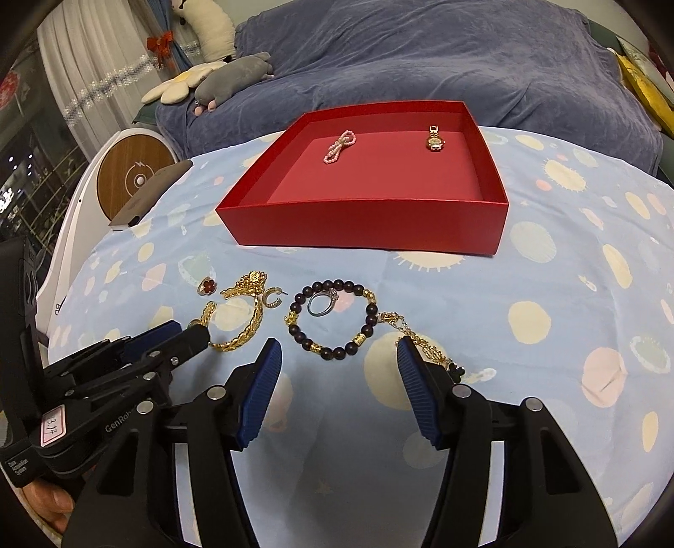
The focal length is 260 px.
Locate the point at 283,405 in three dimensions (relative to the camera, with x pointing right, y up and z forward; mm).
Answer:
(-34, -83, 147)

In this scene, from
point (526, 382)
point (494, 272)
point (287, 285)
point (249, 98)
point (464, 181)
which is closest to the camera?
point (526, 382)

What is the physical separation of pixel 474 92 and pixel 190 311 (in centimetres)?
85.6

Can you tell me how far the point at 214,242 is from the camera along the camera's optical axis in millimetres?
270

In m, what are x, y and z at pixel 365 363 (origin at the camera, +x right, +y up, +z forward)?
(0.018, -0.056, 0.153)

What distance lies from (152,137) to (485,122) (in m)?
1.344

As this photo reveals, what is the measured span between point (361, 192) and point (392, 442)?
0.736ft

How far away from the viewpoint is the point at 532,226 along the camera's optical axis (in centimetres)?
18.3

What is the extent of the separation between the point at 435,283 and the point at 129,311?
1.091 ft

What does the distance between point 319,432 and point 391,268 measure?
12.6cm

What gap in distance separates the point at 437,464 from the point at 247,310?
176 millimetres

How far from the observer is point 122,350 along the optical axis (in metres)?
0.132

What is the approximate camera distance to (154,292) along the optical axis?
0.806 feet

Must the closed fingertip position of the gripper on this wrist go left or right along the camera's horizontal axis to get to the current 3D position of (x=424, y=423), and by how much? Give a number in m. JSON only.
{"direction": "right", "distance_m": 0.028}

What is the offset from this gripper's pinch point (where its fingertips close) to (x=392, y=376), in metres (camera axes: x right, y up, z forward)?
(0.032, -0.025, 0.015)

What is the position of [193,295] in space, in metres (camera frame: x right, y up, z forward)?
(-0.142, -0.021, 0.227)

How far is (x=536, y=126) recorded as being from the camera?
0.516 meters

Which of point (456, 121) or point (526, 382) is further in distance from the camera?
point (456, 121)

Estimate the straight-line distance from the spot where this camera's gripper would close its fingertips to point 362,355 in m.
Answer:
0.035

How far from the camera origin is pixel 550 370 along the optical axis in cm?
11.4

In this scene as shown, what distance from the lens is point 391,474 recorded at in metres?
0.108

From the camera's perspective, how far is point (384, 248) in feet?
0.664

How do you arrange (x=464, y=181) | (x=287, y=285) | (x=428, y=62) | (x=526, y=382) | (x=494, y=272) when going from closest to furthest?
(x=526, y=382) → (x=494, y=272) → (x=287, y=285) → (x=464, y=181) → (x=428, y=62)

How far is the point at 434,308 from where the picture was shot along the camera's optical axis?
0.165 m

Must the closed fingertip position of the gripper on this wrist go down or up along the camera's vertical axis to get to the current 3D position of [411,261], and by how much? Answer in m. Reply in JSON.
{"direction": "up", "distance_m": 0.046}

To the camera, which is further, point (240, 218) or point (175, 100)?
point (175, 100)

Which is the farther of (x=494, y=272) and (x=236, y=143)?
(x=236, y=143)
